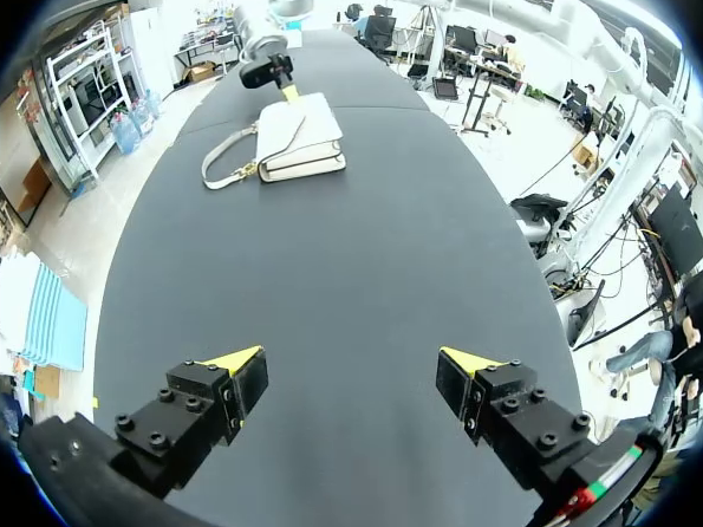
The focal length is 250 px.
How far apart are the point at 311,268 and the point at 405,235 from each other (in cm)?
13.2

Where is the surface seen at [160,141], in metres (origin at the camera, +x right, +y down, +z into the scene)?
(-2.185, -1.406, 1.974)

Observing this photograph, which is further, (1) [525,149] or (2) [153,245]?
(1) [525,149]

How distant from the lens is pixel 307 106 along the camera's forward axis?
38.9 cm

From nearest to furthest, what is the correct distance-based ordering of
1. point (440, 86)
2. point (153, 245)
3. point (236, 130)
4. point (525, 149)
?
1. point (153, 245)
2. point (236, 130)
3. point (440, 86)
4. point (525, 149)

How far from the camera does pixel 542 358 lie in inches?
9.46

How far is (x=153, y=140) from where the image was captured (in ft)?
6.616

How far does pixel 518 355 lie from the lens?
24.5 cm

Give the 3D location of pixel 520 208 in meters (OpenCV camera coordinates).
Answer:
(0.807, -0.264, 0.978)

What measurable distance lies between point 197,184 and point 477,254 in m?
0.473

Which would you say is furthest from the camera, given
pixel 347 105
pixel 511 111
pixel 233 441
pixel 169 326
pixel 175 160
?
pixel 511 111

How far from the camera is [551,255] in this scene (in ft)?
3.024

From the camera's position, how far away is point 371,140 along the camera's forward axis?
1.472 feet

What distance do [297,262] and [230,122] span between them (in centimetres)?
46.7

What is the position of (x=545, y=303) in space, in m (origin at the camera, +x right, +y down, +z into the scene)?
(0.283, 0.057, 0.282)

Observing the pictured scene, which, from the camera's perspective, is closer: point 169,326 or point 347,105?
point 169,326

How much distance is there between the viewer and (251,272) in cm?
28.9

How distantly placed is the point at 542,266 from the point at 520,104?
4187mm

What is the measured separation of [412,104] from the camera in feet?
1.866

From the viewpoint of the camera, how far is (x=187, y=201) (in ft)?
1.153

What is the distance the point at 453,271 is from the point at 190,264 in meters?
0.349
